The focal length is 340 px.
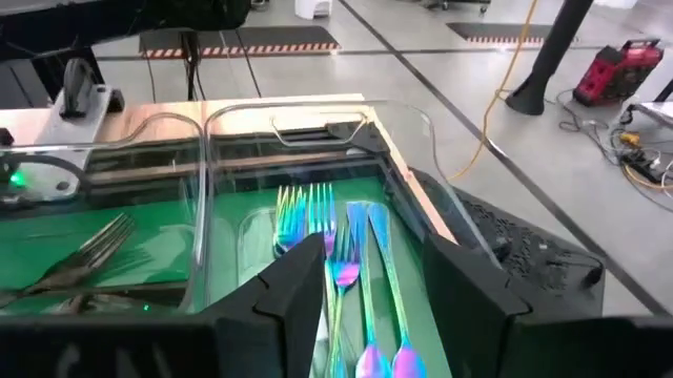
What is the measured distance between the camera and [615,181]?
1.921 meters

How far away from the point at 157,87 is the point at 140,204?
2035mm

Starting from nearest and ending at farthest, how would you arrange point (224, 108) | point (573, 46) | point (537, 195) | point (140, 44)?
point (224, 108), point (537, 195), point (140, 44), point (573, 46)

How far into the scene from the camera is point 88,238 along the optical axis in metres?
0.274

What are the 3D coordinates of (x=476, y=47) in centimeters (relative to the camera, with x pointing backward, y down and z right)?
(-324.0, -138.1, 131.3)

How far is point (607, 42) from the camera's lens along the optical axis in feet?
12.375

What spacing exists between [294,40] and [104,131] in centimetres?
275.9

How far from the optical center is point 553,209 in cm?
168.7

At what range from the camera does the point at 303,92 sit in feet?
7.230

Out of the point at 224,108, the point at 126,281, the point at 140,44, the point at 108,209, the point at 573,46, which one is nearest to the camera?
the point at 126,281

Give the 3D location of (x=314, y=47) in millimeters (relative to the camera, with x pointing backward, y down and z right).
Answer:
(-2778, -1179, -204)

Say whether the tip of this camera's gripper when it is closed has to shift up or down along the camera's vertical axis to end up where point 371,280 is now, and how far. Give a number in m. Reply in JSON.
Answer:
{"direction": "down", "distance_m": 0.054}

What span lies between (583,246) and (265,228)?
5.553ft

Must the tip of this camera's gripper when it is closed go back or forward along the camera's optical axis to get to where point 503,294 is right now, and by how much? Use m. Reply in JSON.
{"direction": "back", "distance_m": 0.042}

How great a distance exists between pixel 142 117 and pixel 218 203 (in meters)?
0.177

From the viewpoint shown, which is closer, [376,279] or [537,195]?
[376,279]

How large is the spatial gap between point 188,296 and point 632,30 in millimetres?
5819

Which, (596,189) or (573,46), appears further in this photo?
(573,46)

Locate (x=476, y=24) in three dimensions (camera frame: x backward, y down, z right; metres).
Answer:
(-3.694, -1.829, 1.499)

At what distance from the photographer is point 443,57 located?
2.994 meters

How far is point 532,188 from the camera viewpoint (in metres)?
1.793

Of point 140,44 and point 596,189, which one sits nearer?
point 596,189

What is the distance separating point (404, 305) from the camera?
0.265 m

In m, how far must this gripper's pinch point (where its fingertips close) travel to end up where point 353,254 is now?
0.183

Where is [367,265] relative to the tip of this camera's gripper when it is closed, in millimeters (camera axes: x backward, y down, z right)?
(-176, 43, 13)

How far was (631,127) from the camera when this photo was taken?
2373mm

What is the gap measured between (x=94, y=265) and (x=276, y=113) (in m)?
0.262
